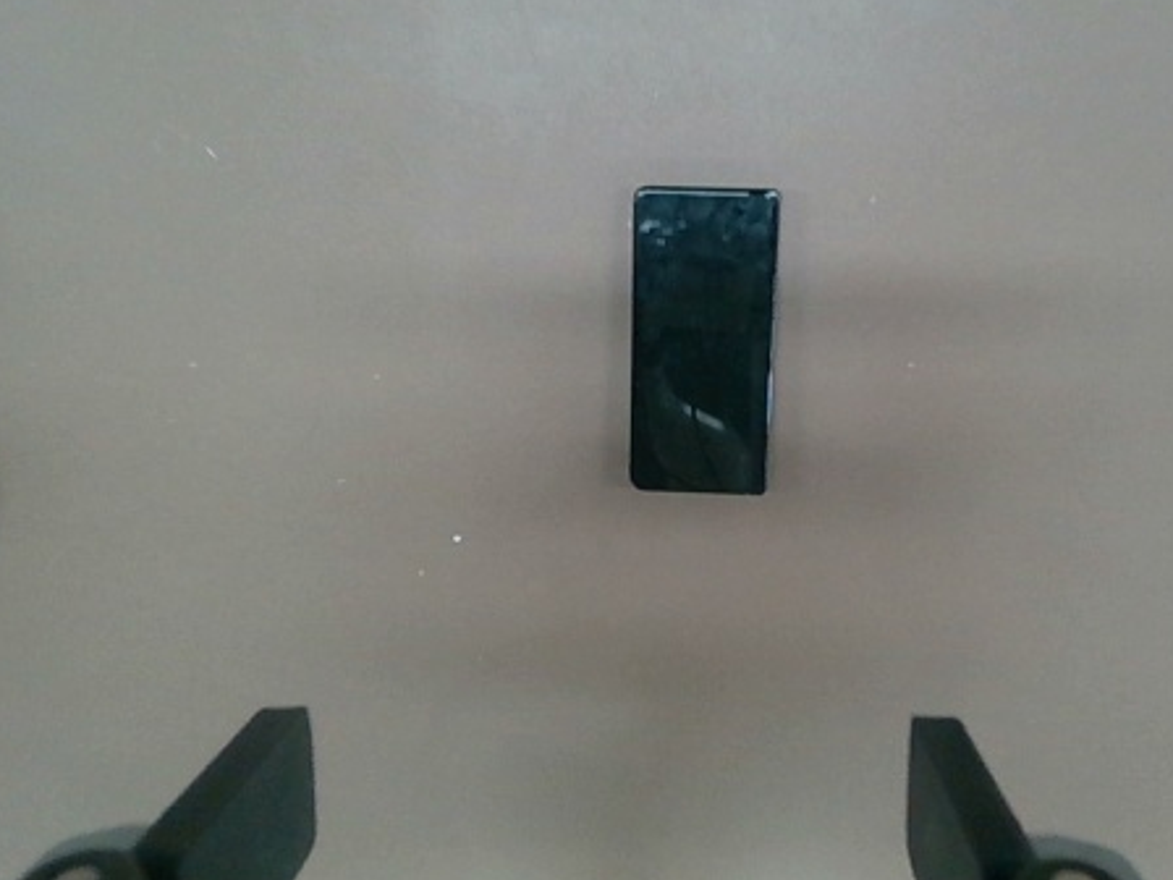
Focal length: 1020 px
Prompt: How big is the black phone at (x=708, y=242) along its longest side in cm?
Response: I'd put the black phone at (x=708, y=242) at 15.4 cm.

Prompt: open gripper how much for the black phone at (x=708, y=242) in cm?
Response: About 6.8 cm.

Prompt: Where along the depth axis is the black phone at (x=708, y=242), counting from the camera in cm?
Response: Approximately 49.9 cm.

